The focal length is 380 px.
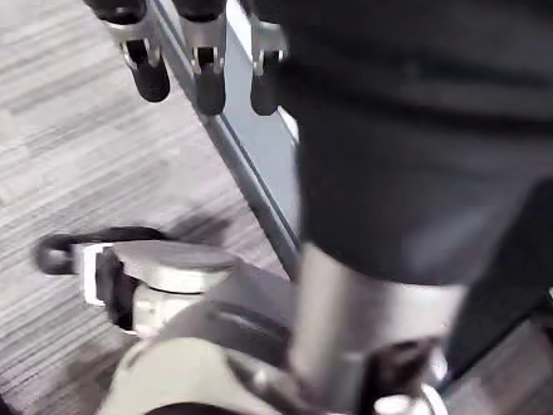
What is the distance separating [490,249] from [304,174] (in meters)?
0.046

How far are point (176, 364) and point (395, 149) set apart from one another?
0.472ft

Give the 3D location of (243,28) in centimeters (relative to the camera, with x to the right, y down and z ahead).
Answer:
(-4.5, -23.9, 49.8)

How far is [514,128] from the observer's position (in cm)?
6.9

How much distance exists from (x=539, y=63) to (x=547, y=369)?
32.93 inches

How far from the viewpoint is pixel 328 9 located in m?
0.058

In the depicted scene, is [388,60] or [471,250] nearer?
[388,60]

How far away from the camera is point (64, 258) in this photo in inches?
19.22

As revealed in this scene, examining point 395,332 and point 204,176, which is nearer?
point 395,332

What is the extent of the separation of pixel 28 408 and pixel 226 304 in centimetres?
48.2

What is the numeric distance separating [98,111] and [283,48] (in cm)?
51.6

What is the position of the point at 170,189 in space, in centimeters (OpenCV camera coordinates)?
(-16.9, -2.9, 58.7)

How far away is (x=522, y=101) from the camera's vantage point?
0.067 metres

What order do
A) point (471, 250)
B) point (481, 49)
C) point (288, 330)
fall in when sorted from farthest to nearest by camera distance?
point (288, 330)
point (471, 250)
point (481, 49)

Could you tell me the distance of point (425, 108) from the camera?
6.7 cm

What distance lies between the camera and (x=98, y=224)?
556 mm

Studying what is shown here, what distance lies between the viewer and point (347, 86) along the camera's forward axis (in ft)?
0.225

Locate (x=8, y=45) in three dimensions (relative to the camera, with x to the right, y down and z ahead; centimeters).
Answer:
(-41.5, -24.9, 55.3)

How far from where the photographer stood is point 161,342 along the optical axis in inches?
7.45

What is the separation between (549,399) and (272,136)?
675 millimetres

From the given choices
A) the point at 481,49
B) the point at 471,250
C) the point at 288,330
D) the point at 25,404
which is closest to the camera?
the point at 481,49

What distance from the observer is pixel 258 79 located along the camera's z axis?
0.169 m

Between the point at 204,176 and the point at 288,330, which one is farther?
the point at 204,176
